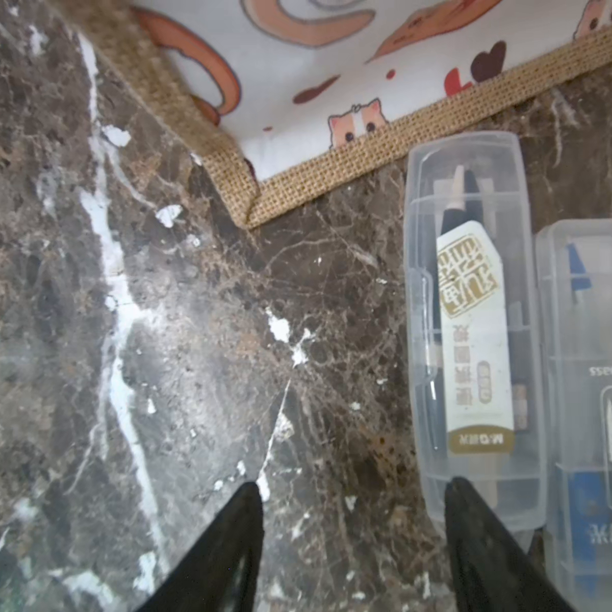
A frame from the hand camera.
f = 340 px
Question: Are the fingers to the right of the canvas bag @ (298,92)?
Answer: yep

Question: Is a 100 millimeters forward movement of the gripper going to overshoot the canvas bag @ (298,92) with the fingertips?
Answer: yep

